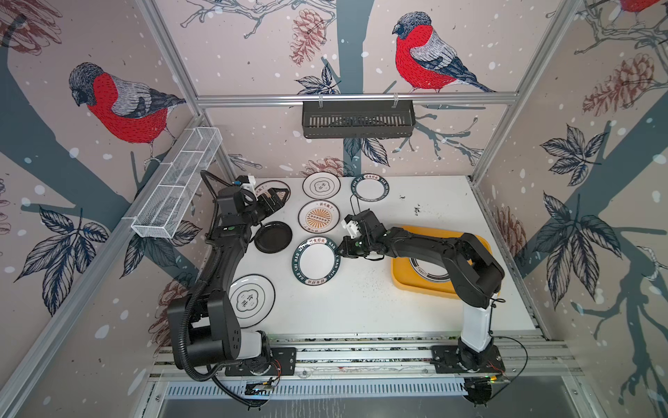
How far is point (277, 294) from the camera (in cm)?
87.7
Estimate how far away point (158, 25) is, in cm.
74.6
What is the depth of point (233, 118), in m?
1.02
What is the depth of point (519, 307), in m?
0.85
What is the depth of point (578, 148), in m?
0.70
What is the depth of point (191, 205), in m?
0.95
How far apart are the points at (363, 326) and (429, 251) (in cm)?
39.1
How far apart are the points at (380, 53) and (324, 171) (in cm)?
55.9
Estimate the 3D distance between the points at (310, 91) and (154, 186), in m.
0.60
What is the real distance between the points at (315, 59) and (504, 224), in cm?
98.2
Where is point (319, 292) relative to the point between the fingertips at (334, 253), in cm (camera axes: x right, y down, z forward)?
-5.1, 13.0, -2.5
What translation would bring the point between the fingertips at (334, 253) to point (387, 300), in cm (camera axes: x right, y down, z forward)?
17.9, 15.4, -4.2
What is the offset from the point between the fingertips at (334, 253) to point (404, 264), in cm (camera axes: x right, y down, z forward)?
24.7, 4.2, -0.1
